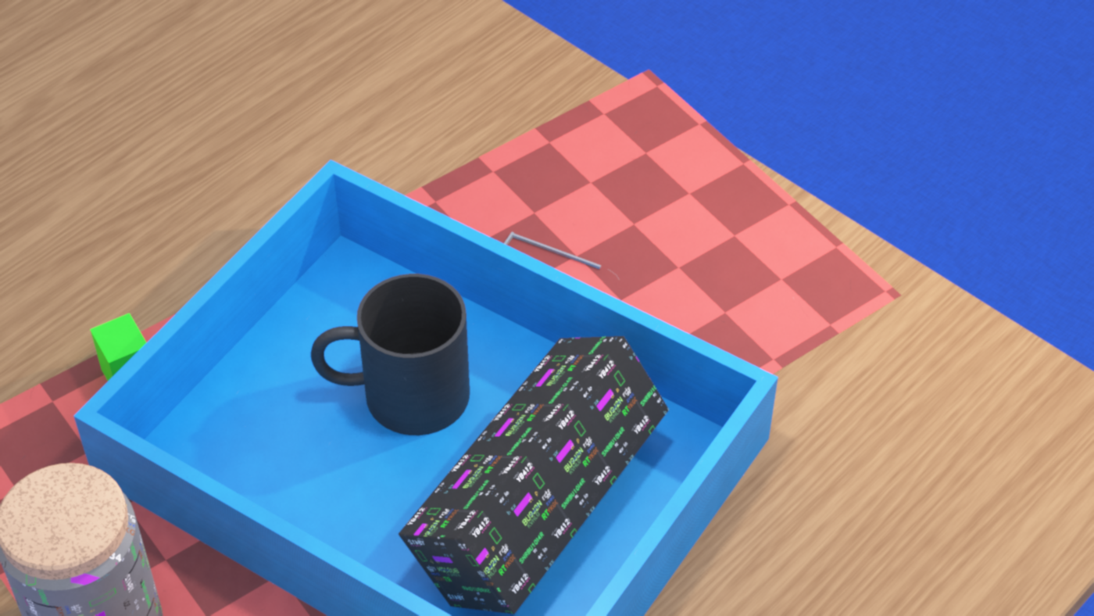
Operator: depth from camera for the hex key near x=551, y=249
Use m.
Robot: ~1.56 m.
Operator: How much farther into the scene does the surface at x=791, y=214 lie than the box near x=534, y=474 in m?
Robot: ~0.27 m.
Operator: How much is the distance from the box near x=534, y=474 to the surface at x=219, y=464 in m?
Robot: ~0.26 m.
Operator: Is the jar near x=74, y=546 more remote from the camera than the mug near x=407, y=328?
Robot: No.
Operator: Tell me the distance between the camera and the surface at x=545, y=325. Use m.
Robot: ~1.49 m.
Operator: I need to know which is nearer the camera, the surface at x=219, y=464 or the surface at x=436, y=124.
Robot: The surface at x=219, y=464.
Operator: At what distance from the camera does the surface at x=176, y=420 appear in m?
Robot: ~1.45 m.
